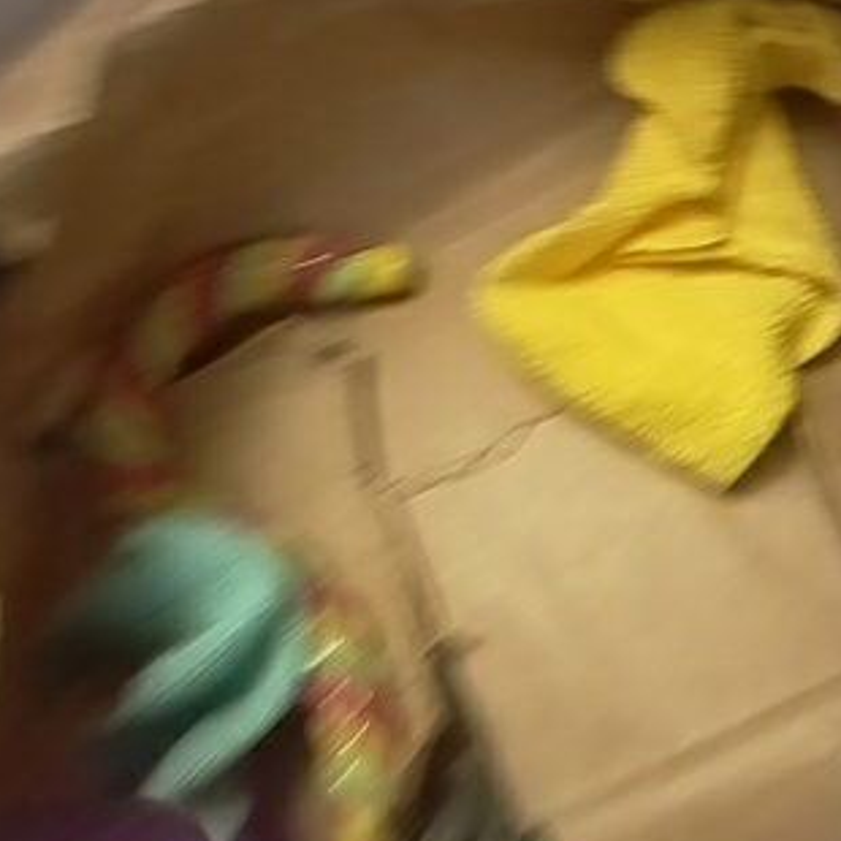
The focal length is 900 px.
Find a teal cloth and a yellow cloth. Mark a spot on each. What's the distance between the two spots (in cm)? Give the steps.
Teal cloth: at (193, 630), depth ≈ 19.9 cm
Yellow cloth: at (695, 248), depth ≈ 21.8 cm
Difference across the image ≈ 14.7 cm
Depth difference = 21.8 − 19.9 = 1.9 cm
Total distance = √(difference across the image² + depth difference²) = √(14.7² + 1.9²) = 14.8 cm
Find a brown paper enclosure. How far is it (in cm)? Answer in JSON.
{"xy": [614, 698], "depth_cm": 21.9}
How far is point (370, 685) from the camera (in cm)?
21.2
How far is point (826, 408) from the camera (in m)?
0.22
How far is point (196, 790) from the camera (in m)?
0.20
